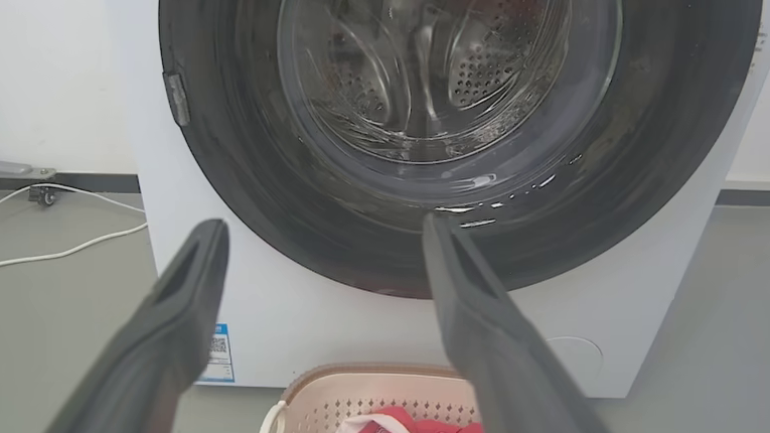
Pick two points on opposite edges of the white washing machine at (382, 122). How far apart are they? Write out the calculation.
True span ≈ 59.4 cm
Edges: (131, 122), (745, 122)
Span in the image = 745 - 131 = 614 px
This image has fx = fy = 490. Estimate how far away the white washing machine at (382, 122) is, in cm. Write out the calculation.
Depth = focal length · true span / span in the image = 490 · 59.4 / 614 = 47.4 cm
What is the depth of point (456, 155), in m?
0.55
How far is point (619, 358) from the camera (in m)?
0.63
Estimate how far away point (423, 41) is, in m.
0.50
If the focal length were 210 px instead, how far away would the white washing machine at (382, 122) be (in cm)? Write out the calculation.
Depth = focal length · true span / span in the image = 210 · 59.4 / 614 = 20.3 cm
